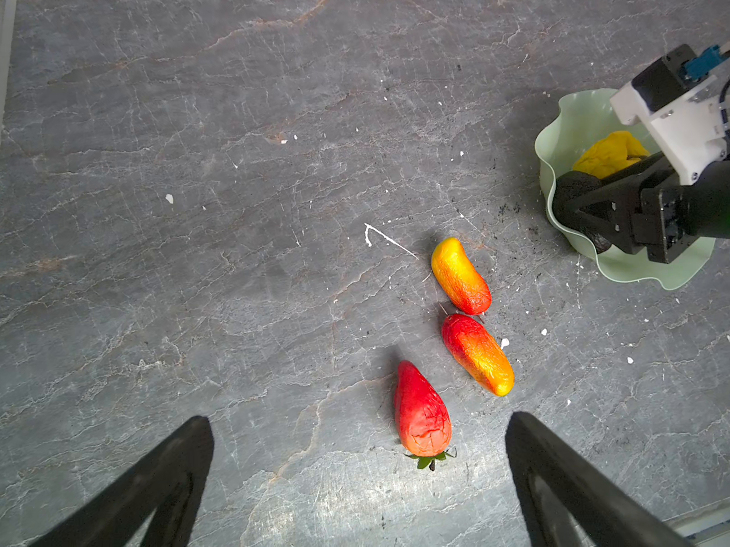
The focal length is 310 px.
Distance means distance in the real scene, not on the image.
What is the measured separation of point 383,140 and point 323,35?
5.81 inches

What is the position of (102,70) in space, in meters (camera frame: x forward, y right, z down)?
(0.310, -0.275, -0.199)

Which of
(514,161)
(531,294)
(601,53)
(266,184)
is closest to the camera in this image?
(266,184)

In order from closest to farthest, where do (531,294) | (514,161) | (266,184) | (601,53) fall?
(266,184) < (531,294) < (514,161) < (601,53)

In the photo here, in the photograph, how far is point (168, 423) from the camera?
0.873ft

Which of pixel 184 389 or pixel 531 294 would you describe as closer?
pixel 184 389

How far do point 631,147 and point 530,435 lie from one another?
1.292 ft

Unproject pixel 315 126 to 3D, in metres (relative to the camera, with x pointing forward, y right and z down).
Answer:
(0.343, -0.057, -0.156)

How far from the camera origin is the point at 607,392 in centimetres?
34.9

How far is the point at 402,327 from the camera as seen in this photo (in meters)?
0.32

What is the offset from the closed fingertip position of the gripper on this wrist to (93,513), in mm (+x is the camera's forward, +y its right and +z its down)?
(-34, -54, -2)

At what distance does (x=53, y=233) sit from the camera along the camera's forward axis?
0.904ft

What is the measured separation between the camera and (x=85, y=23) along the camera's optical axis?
12.42 inches

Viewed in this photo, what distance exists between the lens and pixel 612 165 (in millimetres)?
345

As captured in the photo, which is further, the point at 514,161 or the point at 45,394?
the point at 514,161

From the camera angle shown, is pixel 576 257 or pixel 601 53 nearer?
pixel 576 257

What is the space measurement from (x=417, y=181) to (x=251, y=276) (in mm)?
209

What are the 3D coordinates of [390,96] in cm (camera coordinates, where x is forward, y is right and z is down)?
(37.0, 3.1, -20.2)

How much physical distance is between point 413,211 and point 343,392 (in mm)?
195

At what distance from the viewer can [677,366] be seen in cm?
37.2

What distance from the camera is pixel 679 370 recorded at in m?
0.37

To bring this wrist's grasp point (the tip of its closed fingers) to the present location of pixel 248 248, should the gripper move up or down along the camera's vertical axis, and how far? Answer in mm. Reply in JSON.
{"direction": "up", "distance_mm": 72}

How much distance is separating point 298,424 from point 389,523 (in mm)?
118

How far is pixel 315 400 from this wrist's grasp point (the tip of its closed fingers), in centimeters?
21.0

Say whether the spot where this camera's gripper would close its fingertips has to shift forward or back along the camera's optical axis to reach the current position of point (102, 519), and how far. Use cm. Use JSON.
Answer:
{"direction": "back", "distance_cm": 3.5}

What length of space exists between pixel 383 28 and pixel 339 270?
30.4 centimetres

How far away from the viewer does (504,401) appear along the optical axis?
32.6 centimetres
